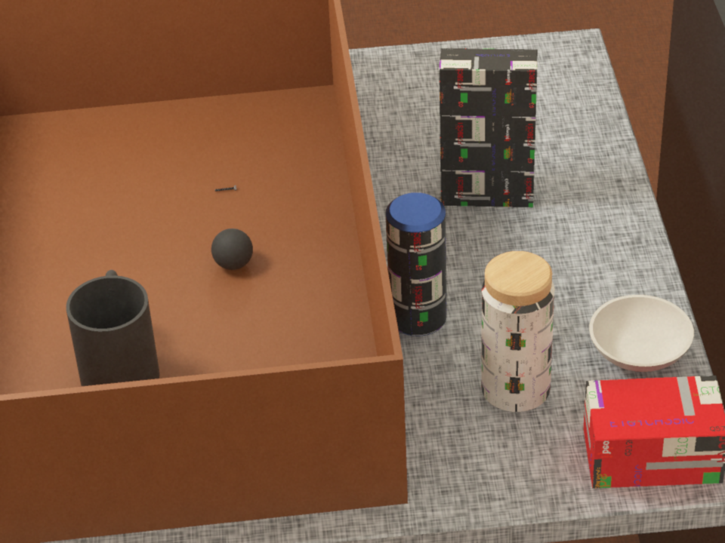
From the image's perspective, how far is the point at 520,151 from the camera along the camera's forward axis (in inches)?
70.56

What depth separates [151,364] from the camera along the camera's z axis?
1.650m

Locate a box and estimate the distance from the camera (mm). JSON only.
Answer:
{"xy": [655, 431], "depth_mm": 1529}

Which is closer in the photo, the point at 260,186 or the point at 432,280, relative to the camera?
the point at 432,280

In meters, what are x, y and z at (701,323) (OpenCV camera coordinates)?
(0.376, 0.058, 2.064)

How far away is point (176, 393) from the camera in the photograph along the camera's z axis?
1445 mm

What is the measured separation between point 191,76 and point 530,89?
16.15 inches

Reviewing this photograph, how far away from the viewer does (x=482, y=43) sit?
205.1 cm

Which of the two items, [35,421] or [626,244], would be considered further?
[626,244]

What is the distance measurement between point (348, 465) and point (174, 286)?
332 millimetres

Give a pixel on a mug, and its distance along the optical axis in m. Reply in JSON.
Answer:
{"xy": [115, 345], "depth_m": 1.605}

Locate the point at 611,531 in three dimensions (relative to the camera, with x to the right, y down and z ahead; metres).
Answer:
(0.208, 0.217, 1.558)

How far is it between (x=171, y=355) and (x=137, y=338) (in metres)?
0.088

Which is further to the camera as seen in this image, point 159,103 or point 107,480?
point 159,103

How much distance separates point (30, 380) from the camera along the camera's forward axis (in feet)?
5.519

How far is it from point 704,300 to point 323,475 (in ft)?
2.202

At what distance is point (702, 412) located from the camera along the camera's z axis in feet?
5.064

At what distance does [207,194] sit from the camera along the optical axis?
1.870 meters

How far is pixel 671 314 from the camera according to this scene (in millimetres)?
1692
